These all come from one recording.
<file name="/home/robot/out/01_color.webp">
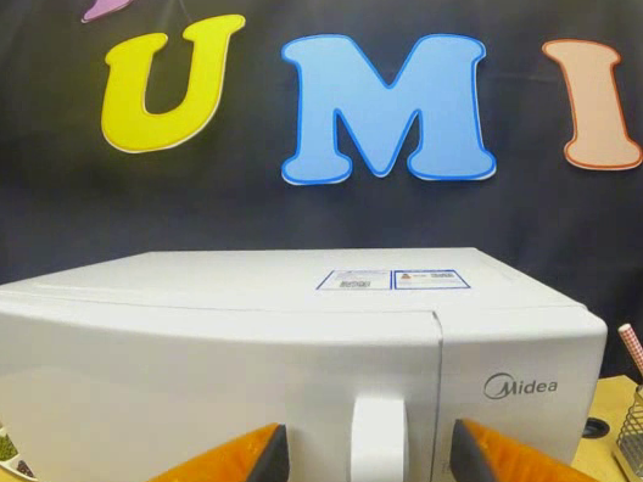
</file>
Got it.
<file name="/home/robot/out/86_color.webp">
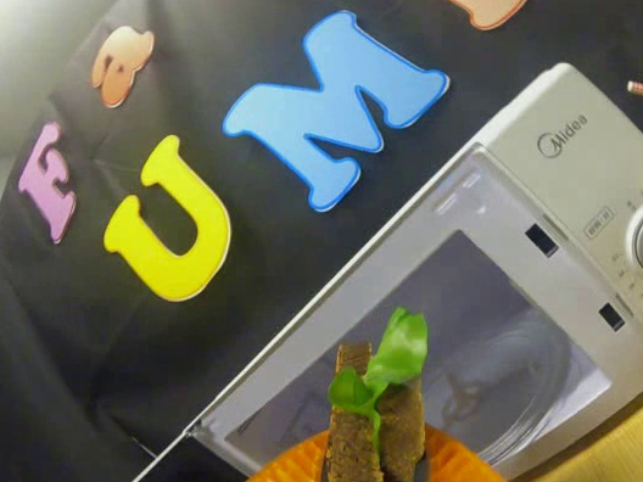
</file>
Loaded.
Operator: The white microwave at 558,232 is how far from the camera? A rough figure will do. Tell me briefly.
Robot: The white microwave at 558,232 sits about 8 inches away.
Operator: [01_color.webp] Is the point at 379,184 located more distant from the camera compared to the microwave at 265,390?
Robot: yes
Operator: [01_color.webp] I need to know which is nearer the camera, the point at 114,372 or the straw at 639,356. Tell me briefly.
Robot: The point at 114,372 is nearer the lens.
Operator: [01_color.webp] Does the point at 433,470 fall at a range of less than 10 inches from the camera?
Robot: yes
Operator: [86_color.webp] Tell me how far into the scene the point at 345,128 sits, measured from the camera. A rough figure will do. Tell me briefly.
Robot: Roughly 26 inches from the viewpoint.
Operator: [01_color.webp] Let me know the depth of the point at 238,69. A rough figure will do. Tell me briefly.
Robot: I'd estimate 25 inches.
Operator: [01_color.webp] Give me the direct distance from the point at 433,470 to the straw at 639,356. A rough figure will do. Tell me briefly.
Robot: Just about 11 inches.
